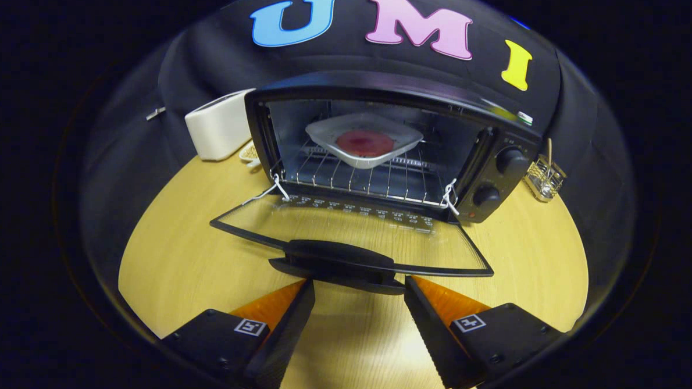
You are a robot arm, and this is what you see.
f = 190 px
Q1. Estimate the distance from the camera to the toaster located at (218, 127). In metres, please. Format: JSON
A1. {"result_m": 0.329}

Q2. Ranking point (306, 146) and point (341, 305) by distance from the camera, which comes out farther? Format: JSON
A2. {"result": "point (306, 146)"}

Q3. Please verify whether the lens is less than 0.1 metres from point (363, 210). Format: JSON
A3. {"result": false}

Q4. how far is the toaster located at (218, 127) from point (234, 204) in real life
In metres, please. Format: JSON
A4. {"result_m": 0.220}

